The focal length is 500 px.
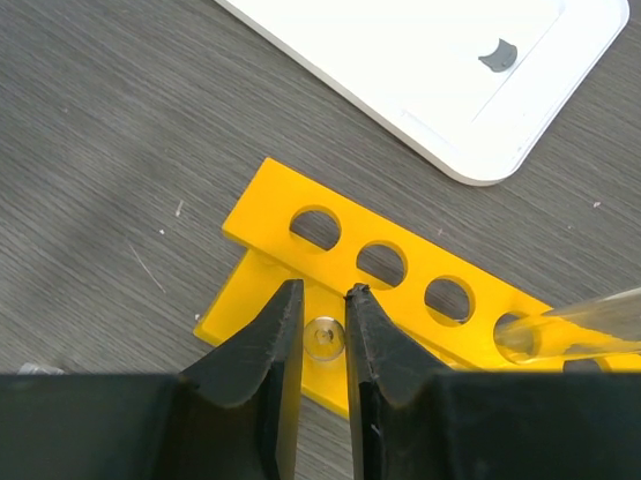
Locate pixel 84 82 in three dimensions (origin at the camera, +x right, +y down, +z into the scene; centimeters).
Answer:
(-15.3, -10.3, 32.6)

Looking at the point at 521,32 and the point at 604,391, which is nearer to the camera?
the point at 604,391

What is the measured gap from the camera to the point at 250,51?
343 mm

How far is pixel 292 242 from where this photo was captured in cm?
20.9

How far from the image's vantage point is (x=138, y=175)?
0.309 metres

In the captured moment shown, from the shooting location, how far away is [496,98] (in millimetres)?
340

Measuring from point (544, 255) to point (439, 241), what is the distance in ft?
0.226

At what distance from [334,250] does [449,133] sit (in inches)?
6.31

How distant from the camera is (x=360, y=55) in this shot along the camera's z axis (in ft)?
1.127

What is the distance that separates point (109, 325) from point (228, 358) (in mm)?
217

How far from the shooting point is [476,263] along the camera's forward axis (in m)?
0.309

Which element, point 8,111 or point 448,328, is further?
point 8,111

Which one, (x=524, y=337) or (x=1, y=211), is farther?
(x=1, y=211)

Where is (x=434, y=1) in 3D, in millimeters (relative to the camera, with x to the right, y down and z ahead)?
(85, -177, 365)

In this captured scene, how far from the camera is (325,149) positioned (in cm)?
32.5

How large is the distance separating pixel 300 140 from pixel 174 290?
0.123 metres

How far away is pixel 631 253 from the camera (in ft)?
1.047

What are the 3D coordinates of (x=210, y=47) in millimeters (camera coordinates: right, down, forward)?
(-75, -132, 341)

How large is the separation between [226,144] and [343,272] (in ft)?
0.498

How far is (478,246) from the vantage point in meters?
0.312

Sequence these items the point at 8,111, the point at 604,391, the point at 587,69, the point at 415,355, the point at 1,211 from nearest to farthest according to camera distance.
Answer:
the point at 604,391 < the point at 415,355 < the point at 1,211 < the point at 8,111 < the point at 587,69

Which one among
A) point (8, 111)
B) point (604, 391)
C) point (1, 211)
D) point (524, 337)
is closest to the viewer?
point (604, 391)

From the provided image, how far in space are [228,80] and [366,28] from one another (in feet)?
0.347
